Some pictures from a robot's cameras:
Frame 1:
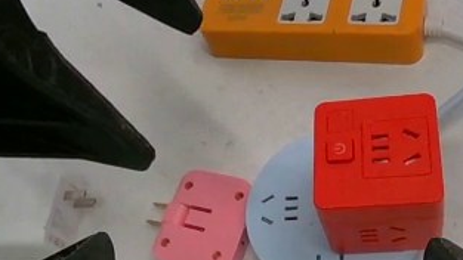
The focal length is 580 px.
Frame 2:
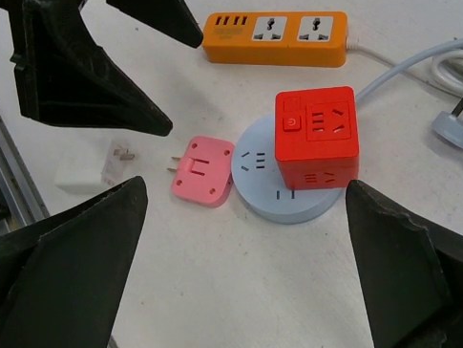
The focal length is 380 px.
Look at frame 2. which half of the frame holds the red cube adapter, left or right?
Right.
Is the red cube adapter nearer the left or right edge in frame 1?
Right.
